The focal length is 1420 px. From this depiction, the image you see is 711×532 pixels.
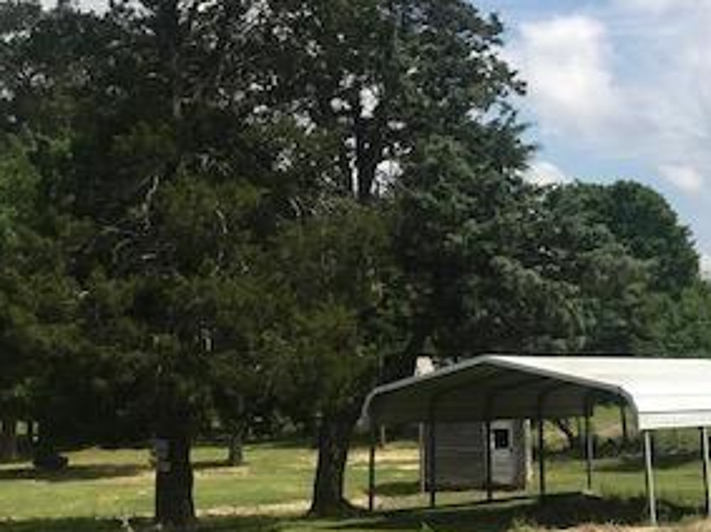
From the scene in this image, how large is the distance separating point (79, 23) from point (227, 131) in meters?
3.76

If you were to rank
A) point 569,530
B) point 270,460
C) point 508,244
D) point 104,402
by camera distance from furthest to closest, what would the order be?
1. point 270,460
2. point 508,244
3. point 104,402
4. point 569,530

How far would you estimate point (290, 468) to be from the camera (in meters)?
51.7

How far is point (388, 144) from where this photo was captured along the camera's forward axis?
126ft

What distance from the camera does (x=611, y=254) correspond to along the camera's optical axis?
47.8 m

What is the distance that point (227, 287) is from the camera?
84.5 ft

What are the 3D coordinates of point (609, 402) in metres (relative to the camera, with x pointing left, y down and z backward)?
(-5.73, 3.08, -32.08)

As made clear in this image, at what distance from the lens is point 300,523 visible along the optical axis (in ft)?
95.2

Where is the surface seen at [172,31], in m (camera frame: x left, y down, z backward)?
(3.74, -4.79, -28.75)

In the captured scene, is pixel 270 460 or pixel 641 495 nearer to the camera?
pixel 641 495

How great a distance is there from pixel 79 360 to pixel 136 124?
5366 mm

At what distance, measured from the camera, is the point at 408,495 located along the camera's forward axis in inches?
1477

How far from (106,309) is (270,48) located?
270 inches

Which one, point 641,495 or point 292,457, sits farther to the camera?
point 292,457

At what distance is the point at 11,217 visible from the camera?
57470 mm

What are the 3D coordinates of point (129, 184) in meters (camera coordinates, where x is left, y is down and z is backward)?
(4.50, -1.63, -28.20)

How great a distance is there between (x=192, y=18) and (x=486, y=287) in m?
17.1

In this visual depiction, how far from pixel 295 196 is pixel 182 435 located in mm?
5369

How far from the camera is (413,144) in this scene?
127 feet

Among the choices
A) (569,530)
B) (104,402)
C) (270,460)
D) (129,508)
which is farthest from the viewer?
(270,460)

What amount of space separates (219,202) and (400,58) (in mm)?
12592

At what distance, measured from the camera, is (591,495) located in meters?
29.8

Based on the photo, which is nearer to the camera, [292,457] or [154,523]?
[154,523]
